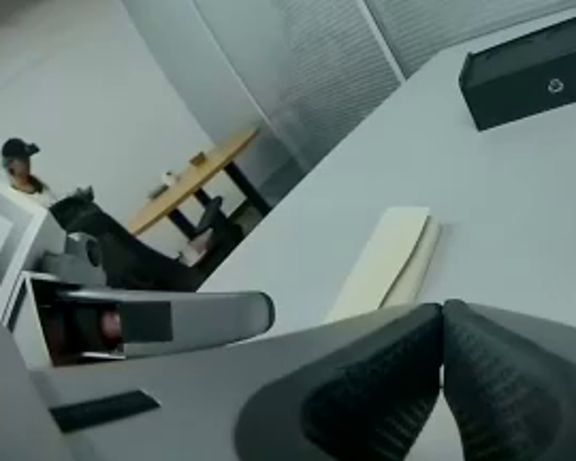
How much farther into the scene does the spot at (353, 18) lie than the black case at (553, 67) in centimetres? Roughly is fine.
80 cm
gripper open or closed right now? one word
Closed
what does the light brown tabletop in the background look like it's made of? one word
Wood
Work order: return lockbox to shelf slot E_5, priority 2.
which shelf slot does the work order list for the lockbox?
The work order lists shelf slot E_5.
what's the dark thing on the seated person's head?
A cap
